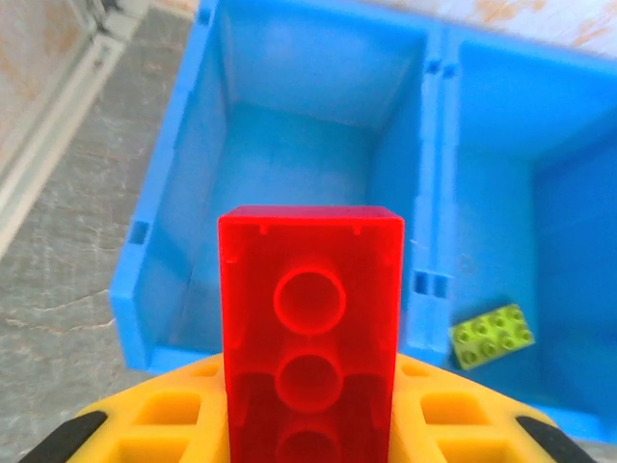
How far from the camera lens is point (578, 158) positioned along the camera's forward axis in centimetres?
29.6

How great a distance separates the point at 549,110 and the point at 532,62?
0.168 feet

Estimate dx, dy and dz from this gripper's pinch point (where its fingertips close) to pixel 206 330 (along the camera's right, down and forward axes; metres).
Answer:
(-0.072, 0.036, 0.181)

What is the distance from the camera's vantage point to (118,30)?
359 mm

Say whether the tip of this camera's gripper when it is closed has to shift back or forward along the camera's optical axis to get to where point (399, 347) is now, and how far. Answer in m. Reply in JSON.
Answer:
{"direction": "forward", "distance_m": 0.092}

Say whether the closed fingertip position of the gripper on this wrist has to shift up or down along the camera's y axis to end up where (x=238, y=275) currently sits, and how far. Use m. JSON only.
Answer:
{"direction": "up", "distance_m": 0.028}

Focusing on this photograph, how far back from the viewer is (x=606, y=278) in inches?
9.93

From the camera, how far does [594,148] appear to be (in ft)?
0.928

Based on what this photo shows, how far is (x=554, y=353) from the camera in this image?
0.282m

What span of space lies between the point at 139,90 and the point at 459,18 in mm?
275

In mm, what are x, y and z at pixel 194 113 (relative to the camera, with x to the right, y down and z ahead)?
(-64, -69, 220)

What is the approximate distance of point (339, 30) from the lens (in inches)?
9.64

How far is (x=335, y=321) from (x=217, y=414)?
0.025 metres

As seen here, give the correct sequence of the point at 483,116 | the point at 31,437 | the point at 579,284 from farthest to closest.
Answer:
the point at 483,116
the point at 579,284
the point at 31,437

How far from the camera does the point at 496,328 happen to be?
28.9 centimetres

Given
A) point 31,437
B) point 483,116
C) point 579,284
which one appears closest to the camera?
point 31,437

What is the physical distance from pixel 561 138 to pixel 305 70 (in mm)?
213

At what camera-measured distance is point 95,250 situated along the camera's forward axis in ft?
0.936

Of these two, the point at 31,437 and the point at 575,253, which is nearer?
the point at 31,437

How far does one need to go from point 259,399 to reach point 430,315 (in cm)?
13.9

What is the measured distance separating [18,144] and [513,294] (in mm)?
445

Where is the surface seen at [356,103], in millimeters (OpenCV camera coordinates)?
(43, -105, 309)

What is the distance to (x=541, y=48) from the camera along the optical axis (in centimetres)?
24.7

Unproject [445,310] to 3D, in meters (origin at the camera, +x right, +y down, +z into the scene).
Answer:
(0.070, 0.039, 0.187)

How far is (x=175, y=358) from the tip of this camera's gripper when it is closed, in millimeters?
151

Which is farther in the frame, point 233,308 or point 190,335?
point 190,335

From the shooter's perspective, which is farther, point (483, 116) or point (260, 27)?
point (483, 116)
